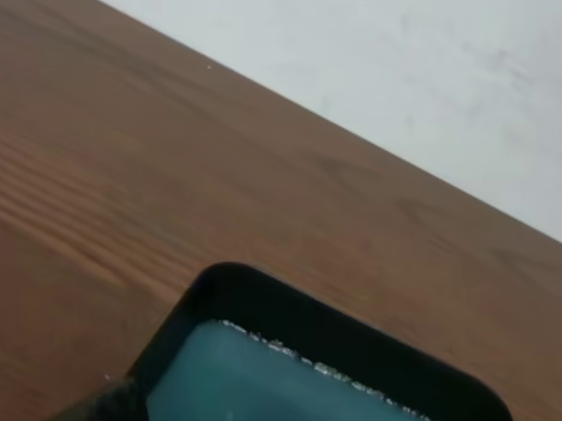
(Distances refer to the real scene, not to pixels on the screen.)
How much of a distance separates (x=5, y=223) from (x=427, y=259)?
30.4 centimetres

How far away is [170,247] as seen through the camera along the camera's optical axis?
1.181 feet

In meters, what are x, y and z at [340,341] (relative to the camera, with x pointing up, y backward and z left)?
(-0.073, -0.307, -0.034)

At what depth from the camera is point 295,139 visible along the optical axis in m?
0.536

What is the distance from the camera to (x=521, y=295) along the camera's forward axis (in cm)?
47.4

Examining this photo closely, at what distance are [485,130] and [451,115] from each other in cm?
4.0

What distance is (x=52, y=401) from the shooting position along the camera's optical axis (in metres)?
0.257

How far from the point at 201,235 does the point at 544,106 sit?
1.225 feet

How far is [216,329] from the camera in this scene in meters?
0.311

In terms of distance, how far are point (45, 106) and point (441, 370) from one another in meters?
0.327

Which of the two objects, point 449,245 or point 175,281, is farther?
point 449,245

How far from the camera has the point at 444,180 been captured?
0.599 meters

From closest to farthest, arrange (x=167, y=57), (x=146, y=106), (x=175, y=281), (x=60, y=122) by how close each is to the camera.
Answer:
(x=175, y=281)
(x=60, y=122)
(x=146, y=106)
(x=167, y=57)

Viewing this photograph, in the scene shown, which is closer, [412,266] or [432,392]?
[432,392]

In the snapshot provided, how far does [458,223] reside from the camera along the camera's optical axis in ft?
1.751

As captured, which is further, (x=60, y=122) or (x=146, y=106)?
(x=146, y=106)

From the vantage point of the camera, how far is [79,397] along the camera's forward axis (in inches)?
10.34

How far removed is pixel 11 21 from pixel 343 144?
306mm

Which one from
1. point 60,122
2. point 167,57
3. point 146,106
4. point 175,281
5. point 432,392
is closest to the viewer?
point 432,392

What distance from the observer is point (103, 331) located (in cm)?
29.5

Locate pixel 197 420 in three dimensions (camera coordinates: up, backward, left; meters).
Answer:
(-0.098, -0.267, 0.037)

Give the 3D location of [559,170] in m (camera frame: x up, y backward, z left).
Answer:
(0.043, -0.557, -0.298)

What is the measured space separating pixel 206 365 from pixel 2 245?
0.405 ft
